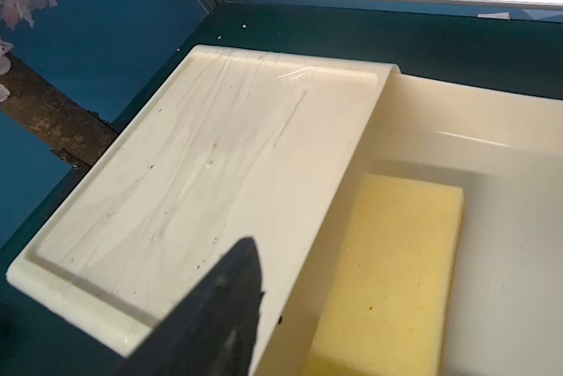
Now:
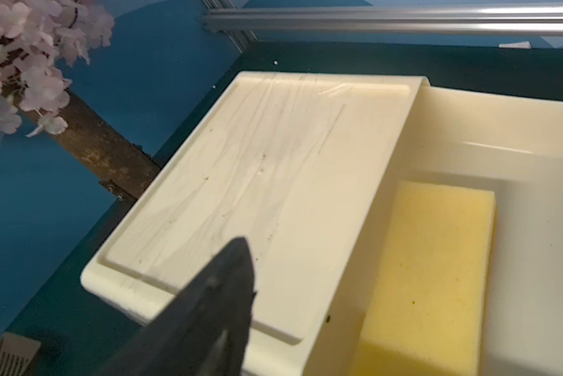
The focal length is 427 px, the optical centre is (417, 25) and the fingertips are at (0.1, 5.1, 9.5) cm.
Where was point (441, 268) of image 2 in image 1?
[402, 270]
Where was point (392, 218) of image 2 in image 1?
[353, 215]
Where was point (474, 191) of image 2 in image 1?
[441, 187]
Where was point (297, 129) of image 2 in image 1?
[253, 116]
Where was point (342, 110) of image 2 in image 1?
[303, 97]
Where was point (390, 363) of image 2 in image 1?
[342, 375]
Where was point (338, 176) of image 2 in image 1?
[297, 170]
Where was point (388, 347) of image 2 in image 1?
[341, 357]
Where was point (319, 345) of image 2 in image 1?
[269, 352]
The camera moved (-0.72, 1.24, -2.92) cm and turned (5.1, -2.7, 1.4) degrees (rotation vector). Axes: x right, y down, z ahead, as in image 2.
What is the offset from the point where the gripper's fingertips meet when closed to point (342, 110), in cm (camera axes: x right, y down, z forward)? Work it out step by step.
In image 1: (303, 97)
Lens distortion: small, but non-square pixels can throw off triangulation
Depth by eye ~ 33.8 cm
Right of the camera ~ -5.9 cm
Down from the camera ~ 6.2 cm
From the fingertips = (right, down, depth) - fingertips = (-5.9, 6.2, 33.8) - (0.1, 5.1, 9.5) = (-6.0, 1.1, 24.3) cm
Is that point where the fingertips would close? no
